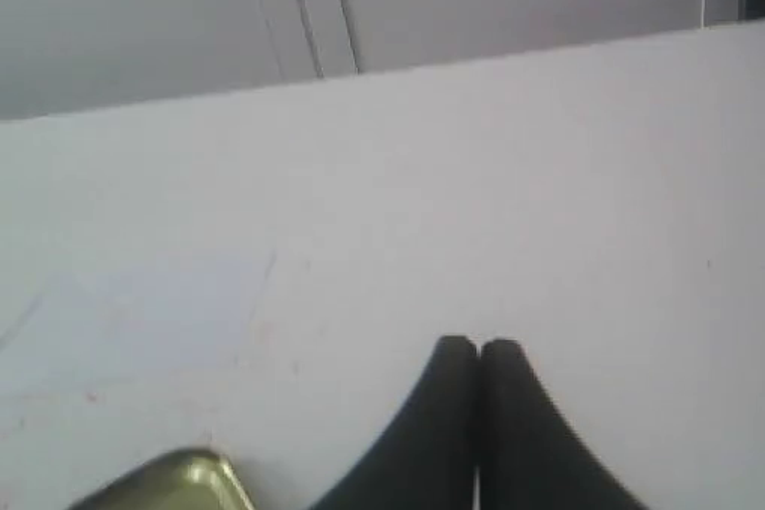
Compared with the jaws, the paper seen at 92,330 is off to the left.
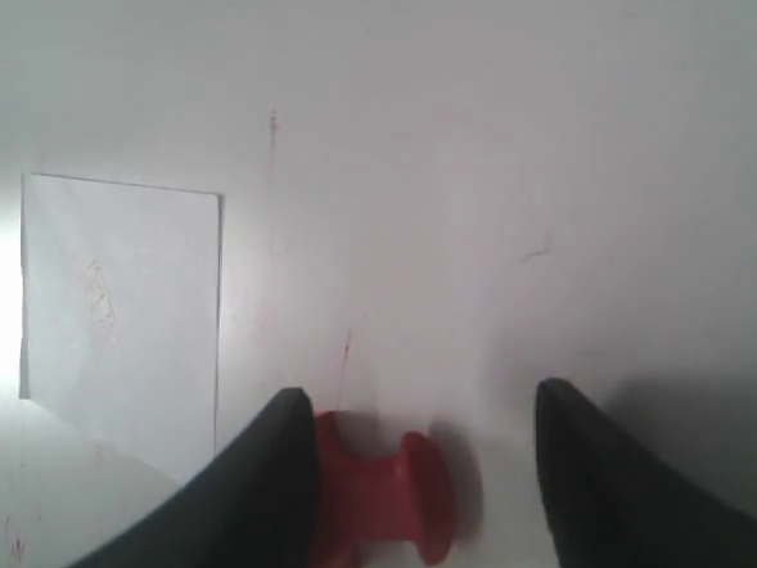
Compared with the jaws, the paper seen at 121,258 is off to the left.
